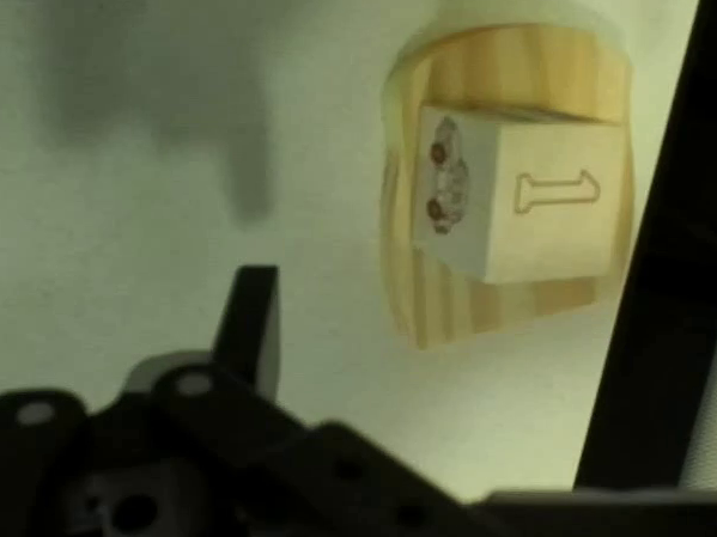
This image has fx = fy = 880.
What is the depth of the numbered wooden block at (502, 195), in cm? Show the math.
Actual size ~ 4.2 cm
Opposite edges: (417, 191), (621, 201)
Apparent size = sqrt((621 - 417)**2 + (201 - 191)**2) = 204 px
Depth = focal length * actual size / apparent size = 880 * 4.2 / 204 = 18.1 cm
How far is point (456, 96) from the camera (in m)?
0.191
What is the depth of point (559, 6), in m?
0.203
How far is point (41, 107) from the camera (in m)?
0.162
